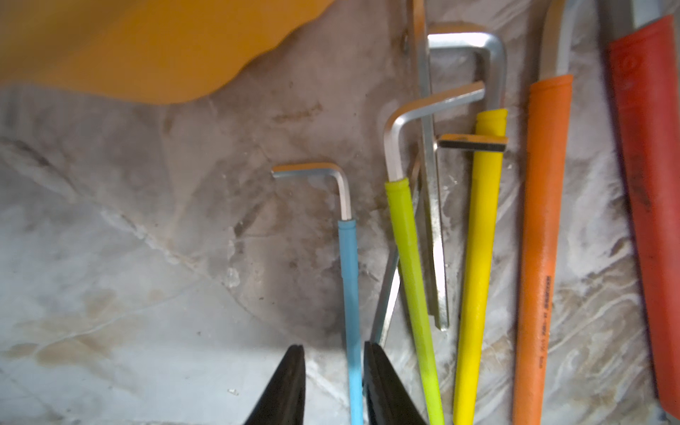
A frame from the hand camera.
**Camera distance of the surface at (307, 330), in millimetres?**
110mm

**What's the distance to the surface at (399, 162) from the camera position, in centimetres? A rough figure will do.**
9cm

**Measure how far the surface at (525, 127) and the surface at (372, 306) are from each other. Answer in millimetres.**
93mm

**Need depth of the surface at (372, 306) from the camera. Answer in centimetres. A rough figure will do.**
11cm

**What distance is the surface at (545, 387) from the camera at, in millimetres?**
126mm

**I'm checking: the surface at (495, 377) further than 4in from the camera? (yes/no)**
yes

